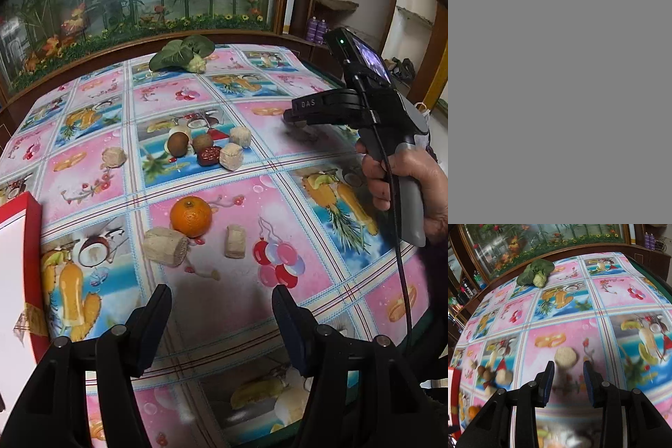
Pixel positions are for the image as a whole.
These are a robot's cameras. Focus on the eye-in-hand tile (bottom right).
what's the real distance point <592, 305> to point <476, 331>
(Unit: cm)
39.3
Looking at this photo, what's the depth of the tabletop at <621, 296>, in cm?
18.2
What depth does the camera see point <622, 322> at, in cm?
14.7
